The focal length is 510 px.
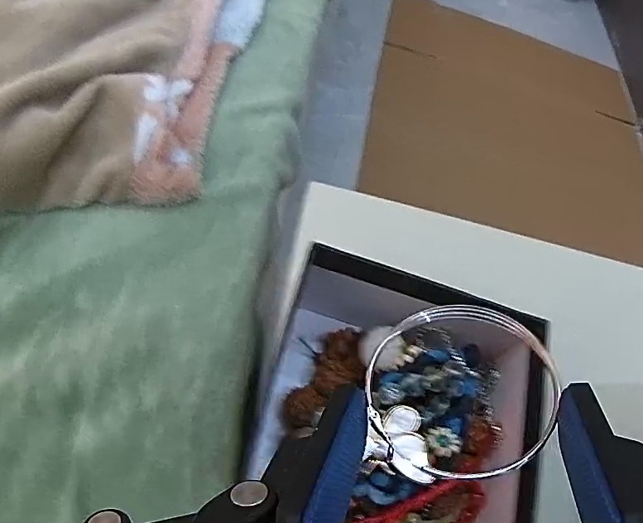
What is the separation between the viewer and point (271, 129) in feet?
1.03

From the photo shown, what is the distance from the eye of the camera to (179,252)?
25.5cm

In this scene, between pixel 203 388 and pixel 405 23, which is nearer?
pixel 203 388

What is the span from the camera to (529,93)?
1053 mm

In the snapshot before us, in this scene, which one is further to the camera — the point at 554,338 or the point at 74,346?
the point at 554,338

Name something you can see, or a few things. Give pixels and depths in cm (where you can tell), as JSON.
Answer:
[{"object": "black jewelry box", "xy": [523, 516], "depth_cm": 16.0}, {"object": "large thin silver bangle", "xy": [542, 352]}]

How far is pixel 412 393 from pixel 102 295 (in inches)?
6.08

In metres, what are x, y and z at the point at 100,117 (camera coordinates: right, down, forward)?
(-0.120, -0.072, 0.243)

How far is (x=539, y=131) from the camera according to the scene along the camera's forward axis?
99.7 cm

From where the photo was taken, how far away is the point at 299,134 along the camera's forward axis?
0.35m

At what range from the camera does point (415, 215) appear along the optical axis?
0.28 meters

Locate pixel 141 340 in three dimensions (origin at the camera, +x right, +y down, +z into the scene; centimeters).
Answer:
(-8.7, 3.6, 22.9)

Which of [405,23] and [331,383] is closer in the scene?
[331,383]

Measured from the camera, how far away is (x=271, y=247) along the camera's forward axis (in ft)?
0.95

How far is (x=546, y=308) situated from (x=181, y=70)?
0.26m

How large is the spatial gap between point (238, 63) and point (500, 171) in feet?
2.35

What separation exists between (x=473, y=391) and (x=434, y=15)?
45.77 inches

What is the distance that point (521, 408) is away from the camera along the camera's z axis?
19.1 centimetres
